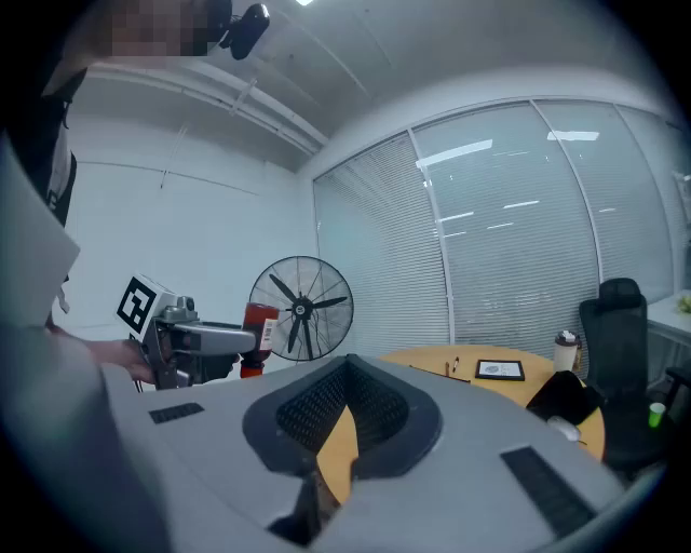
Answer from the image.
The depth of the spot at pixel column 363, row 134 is 127.0 cm.
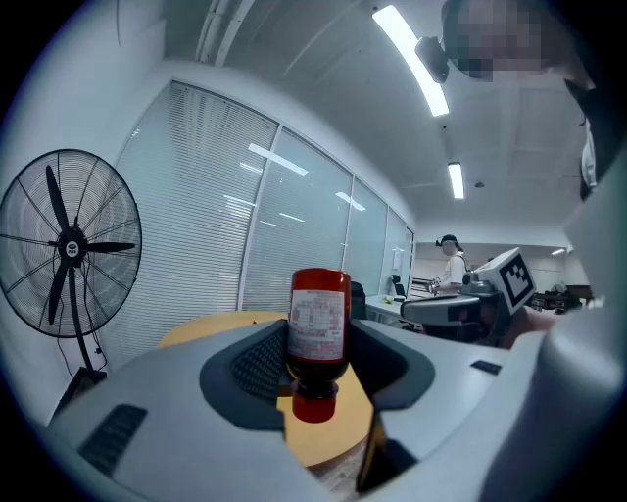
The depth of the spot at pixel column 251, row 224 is 106.6 cm.
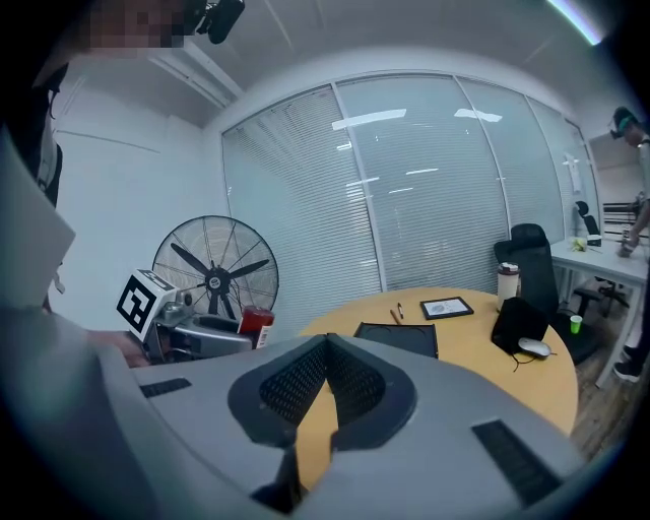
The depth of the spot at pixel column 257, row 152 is 102.2 cm.
